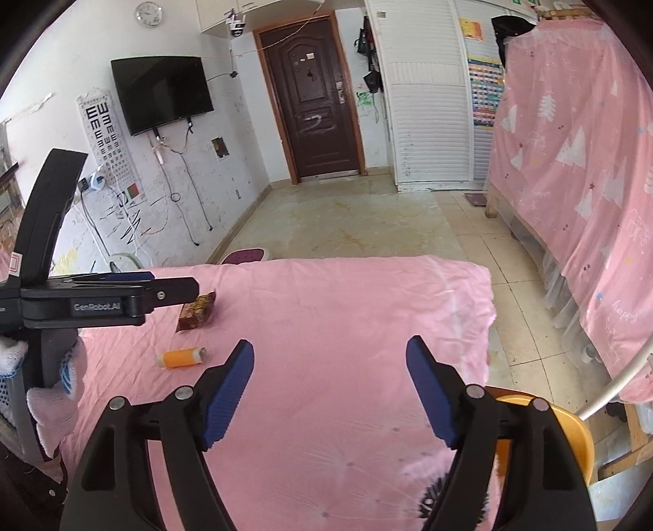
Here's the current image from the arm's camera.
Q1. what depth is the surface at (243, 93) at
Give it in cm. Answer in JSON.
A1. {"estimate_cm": 209}

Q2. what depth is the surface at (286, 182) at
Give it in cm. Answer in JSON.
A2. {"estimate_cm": 286}

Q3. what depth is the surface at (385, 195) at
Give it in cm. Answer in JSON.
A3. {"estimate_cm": 219}

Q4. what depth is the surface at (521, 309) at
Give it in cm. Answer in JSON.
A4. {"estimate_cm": 99}

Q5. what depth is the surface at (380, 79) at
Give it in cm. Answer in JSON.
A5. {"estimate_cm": 155}

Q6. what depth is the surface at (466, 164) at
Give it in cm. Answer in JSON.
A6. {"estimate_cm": 191}

